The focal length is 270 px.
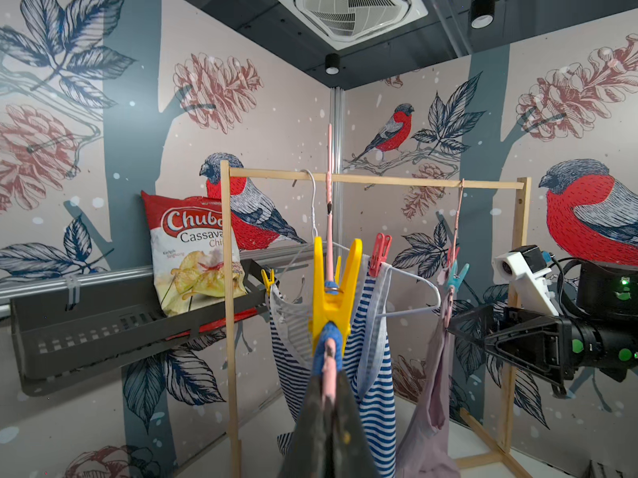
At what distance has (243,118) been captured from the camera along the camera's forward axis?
2.265 feet

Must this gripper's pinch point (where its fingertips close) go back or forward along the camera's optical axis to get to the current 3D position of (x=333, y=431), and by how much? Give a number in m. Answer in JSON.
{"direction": "back", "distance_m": 0.023}

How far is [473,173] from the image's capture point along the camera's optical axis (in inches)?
28.56

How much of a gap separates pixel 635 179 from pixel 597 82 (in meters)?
0.21

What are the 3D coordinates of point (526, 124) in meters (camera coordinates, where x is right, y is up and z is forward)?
(0.508, 0.262, 0.647)

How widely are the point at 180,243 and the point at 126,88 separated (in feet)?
0.93

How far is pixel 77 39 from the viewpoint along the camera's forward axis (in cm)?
43.7

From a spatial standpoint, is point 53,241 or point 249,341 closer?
point 53,241

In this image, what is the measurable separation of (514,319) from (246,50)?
0.78 meters

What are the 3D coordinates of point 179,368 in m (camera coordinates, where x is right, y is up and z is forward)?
(-0.327, -0.284, 0.639)

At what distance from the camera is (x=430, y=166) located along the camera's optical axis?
2.590ft

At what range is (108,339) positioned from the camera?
1.186 feet

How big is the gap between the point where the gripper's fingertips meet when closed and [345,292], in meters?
0.03

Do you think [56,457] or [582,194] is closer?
[56,457]

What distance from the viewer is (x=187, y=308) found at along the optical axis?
0.47m

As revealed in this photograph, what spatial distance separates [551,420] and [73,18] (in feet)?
4.12

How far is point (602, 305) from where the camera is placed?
0.33 metres

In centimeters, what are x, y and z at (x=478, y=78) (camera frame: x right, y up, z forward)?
(42.2, 39.6, 69.7)

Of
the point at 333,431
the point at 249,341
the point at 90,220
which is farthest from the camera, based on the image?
the point at 249,341

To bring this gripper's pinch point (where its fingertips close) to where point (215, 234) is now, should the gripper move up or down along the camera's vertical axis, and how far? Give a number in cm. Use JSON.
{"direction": "up", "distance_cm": 5.8}

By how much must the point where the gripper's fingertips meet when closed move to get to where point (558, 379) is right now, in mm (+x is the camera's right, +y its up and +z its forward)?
(255, -92, 192)

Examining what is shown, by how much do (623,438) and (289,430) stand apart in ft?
2.48

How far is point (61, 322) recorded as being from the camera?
0.42m

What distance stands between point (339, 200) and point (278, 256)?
0.34 m

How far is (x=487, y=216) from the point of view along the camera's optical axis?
0.71 meters

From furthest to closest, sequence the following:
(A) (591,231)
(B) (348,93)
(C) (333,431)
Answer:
(B) (348,93), (A) (591,231), (C) (333,431)
